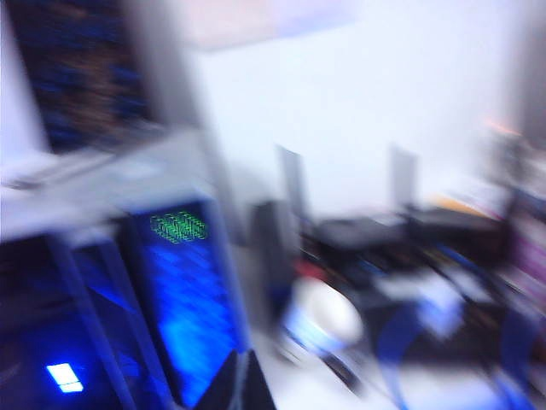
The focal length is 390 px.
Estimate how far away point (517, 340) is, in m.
0.444
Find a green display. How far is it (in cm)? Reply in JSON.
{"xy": [181, 226], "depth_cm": 35.3}
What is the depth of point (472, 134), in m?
0.786
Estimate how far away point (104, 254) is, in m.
0.315
